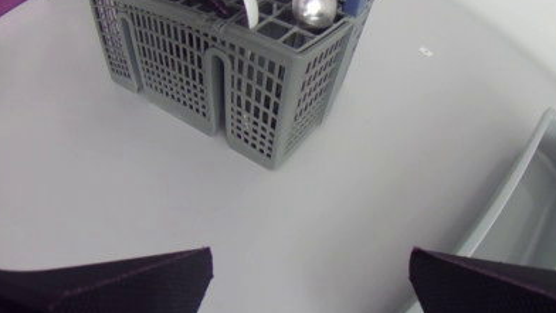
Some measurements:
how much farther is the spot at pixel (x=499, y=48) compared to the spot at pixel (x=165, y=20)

26.2 cm

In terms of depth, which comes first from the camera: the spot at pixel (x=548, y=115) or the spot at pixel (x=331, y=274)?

The spot at pixel (x=331, y=274)

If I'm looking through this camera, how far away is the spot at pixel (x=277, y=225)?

23.4 cm

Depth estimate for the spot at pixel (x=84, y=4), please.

40.3 cm

